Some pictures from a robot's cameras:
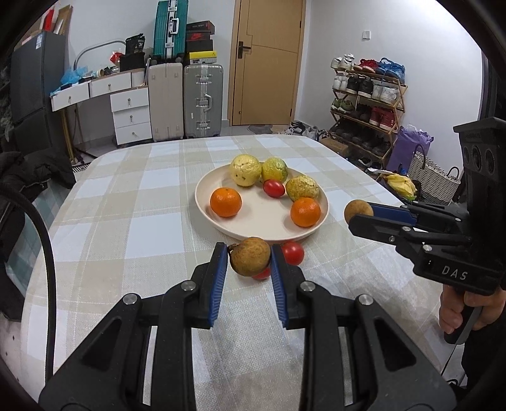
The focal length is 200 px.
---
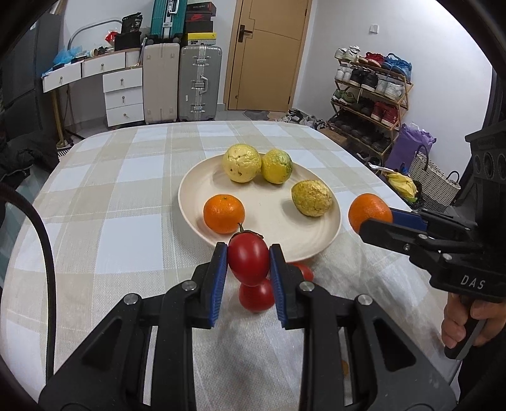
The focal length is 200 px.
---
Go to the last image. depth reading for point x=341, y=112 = 164.4 cm
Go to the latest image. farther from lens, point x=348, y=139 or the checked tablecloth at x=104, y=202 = point x=348, y=139
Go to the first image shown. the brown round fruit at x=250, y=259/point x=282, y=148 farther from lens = point x=282, y=148
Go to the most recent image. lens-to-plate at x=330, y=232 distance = 21.1 cm
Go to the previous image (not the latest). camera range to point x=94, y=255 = 19.0 cm
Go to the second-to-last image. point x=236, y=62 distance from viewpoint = 185.5 cm
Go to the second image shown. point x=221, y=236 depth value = 20.3 cm
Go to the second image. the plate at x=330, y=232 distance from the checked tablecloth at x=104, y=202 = 29.8 cm
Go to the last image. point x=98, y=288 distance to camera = 13.1 cm
